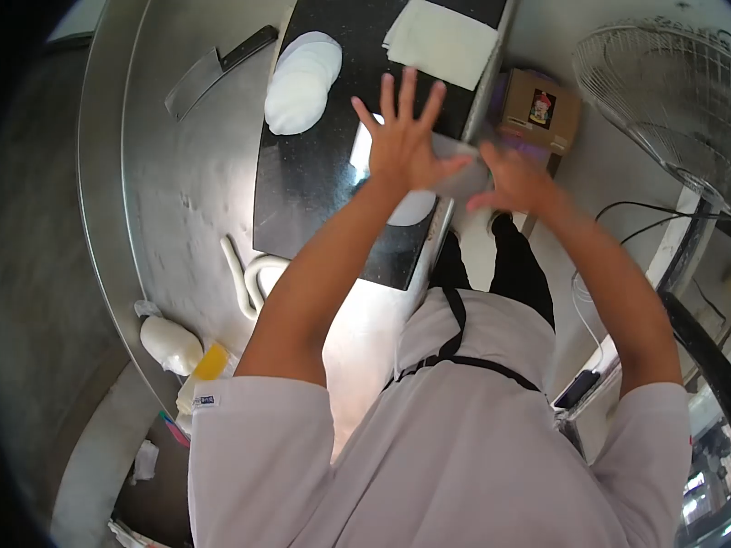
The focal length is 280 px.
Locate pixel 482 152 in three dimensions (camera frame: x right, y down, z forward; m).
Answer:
(0.158, -0.172, 0.342)

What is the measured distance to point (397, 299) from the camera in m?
0.54

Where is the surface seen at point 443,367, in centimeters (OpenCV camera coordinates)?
(10.5, 12.8, 35.7)

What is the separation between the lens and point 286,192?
45.4 cm

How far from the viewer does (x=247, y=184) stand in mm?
458

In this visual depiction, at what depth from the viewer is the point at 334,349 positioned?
0.64 meters

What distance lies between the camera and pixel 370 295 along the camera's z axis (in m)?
0.56

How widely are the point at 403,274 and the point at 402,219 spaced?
0.324ft

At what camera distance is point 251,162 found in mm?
436

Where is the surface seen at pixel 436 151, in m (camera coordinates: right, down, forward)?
(0.096, -0.175, 0.362)

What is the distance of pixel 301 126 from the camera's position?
0.39 m

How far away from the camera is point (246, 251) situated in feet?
1.76

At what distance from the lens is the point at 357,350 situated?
61.9 centimetres
